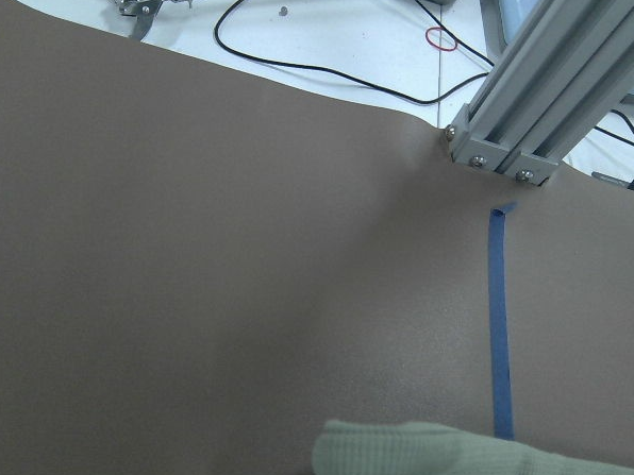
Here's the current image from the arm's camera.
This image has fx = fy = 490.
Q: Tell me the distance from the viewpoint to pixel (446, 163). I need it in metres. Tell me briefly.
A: The camera is separated from pixel (446, 163) by 0.32 meters.
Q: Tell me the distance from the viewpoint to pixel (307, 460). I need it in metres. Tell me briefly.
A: The camera is separated from pixel (307, 460) by 0.21 meters.
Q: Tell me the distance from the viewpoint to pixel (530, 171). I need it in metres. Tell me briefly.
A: The camera is separated from pixel (530, 171) by 0.32 meters.
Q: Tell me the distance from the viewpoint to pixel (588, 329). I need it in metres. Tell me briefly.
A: The camera is separated from pixel (588, 329) by 0.28 meters.
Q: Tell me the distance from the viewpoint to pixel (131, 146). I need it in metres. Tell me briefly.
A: The camera is separated from pixel (131, 146) by 0.27 meters.
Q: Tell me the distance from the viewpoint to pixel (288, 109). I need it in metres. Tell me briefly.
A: The camera is separated from pixel (288, 109) by 0.32 meters.
